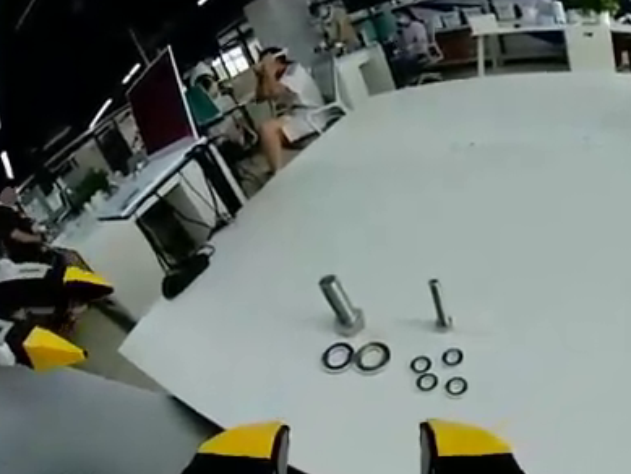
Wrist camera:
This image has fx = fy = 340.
Prompt: Which of the spot at pixel (x=318, y=219) or the spot at pixel (x=618, y=411) is the shorter distance from the camera? Use a full sentence.
Response: Comparing how far the spot at pixel (x=318, y=219) and the spot at pixel (x=618, y=411) are from the camera, the nearer is the spot at pixel (x=618, y=411).

Prompt: Could you estimate how far the spot at pixel (x=510, y=374) is from the camera (metres)? Use a full sentence.
Response: From the lens, the spot at pixel (x=510, y=374) is about 0.232 m away.

Prompt: Which has more distance from the camera: the spot at pixel (x=318, y=291) or the spot at pixel (x=101, y=447)? Use a full sentence.
Response: Depth comparison of the spot at pixel (x=101, y=447) and the spot at pixel (x=318, y=291): the farther is the spot at pixel (x=318, y=291).

Prompt: Is the spot at pixel (x=450, y=370) farther from the camera than the spot at pixel (x=493, y=247), or is it the other way around? Use a full sentence.
Response: Seen from the camera, of the spot at pixel (x=450, y=370) and the spot at pixel (x=493, y=247) the further one is the spot at pixel (x=493, y=247).

